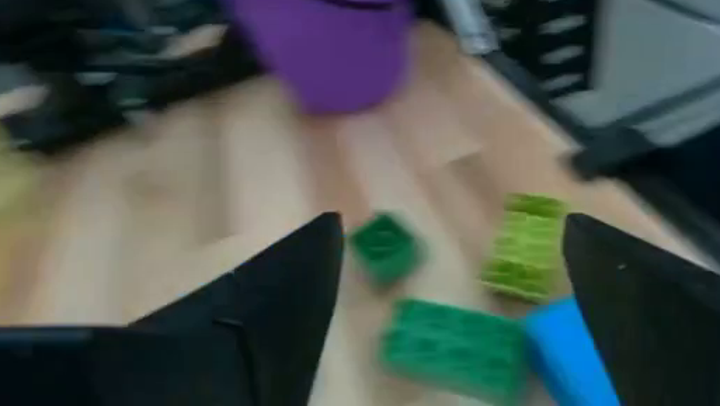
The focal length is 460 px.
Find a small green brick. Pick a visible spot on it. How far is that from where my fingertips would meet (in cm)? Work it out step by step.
Where the fingertips would meet: pixel (459, 237), depth: about 11.0 cm
Small green brick: pixel (388, 252), depth: about 24.8 cm
Ahead = object depth - fingertip depth = 24.8 - 11.0 = 13.8 cm
Right of the fingertips: about -2.6 cm
Down from the fingertips: about 3.2 cm
Total distance = sqrt(ahead^2 + right^2 + down^2) = sqrt(13.8^2 + (-2.6)^2 + 3.2^2) = 14.4 cm
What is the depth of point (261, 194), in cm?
33.5
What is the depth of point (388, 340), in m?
0.210
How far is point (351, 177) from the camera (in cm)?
33.0
